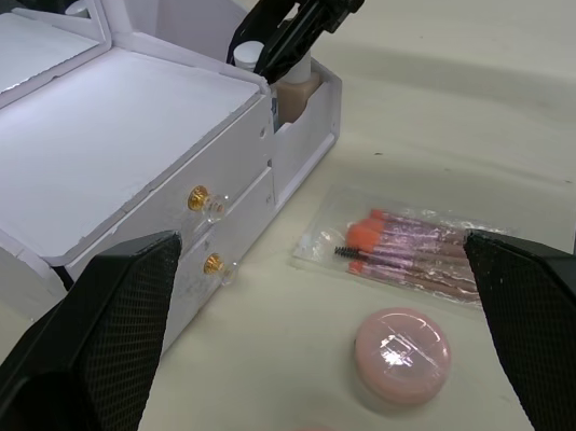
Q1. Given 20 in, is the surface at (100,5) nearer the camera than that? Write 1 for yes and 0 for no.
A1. 1

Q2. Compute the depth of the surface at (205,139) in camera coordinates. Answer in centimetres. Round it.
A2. 22 cm

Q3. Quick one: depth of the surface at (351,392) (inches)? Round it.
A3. 9 in

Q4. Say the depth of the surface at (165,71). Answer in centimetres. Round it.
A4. 27 cm

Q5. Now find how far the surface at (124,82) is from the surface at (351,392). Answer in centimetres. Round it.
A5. 23 cm

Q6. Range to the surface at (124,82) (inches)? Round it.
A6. 10 in

